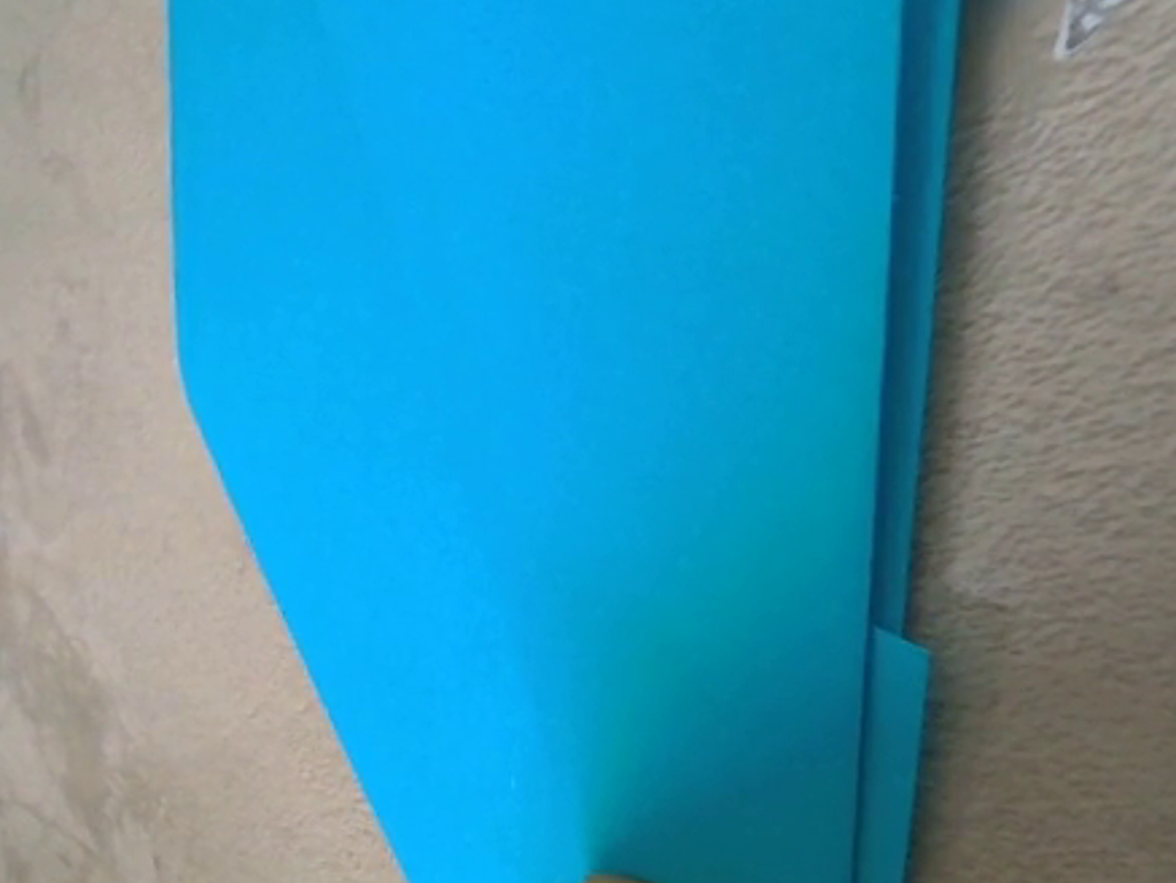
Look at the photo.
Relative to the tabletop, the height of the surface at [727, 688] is 0.0 centimetres.
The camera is 6.0 centimetres above the tabletop.
